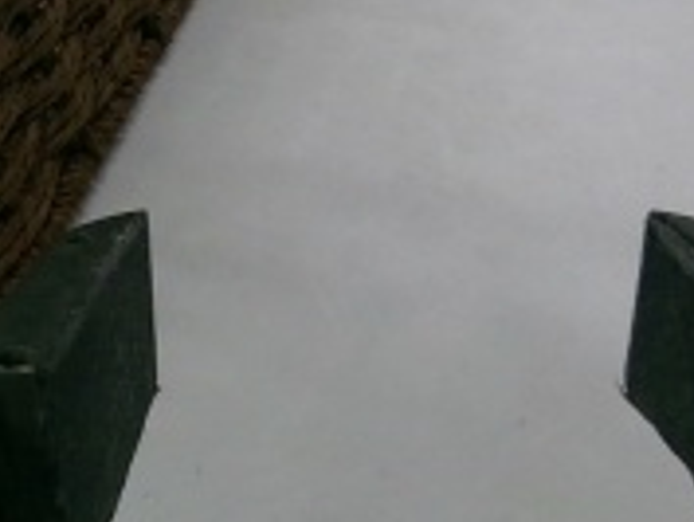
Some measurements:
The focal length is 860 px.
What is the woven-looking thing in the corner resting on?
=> The brown woven item is on a plain white surface.
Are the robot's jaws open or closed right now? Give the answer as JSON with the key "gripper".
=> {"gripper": "open"}
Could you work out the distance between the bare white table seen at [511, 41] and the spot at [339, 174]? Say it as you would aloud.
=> Seven centimetres
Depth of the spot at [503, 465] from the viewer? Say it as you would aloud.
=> Sixteen centimetres
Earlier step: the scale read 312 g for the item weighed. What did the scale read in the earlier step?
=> 312 g
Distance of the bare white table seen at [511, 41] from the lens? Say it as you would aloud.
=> Twenty-four centimetres
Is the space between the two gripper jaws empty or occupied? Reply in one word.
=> Empty
